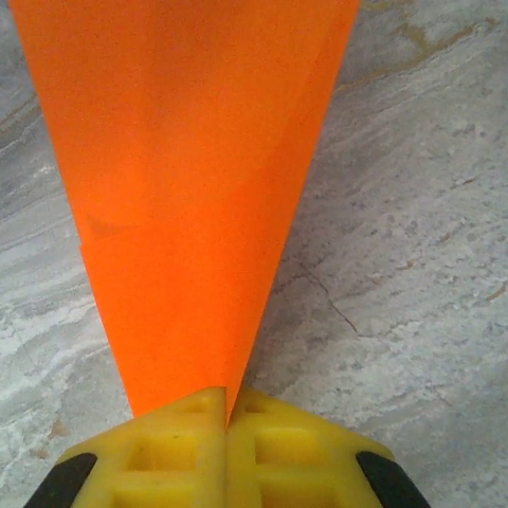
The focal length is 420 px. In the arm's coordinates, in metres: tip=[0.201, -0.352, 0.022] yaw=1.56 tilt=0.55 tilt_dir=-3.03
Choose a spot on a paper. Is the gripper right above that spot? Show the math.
Paper: pixel (192, 192)
Going straight down, the gripper lands at: (225, 405)
Gap right in the picture ≈ -0.009 m
Gap up in the picture ≈ 0.050 m
Picture right, in the arm's axes = (cos(yaw), sin(yaw)) = (cos(1.56), sin(1.56)) = (0.011, 1.000)
Picture up, in the arm's axes = (-sin(yaw), cos(yaw)) = (-1.000, 0.011)
Move = gap right × picture right + gap up × picture up = -0.009 × (0.011, 1.000) + 0.050 × (-1.000, 0.011) = (-0.050, -0.008) m
New position = tip + move = (0.201, -0.352) + (-0.050, -0.008) = (0.151, -0.360) m
Length of the move = √((-0.050)² + (-0.008)²) = 0.051 m
Lined up (within 0.02 m)? 0.051 ≥ 0.02, so no
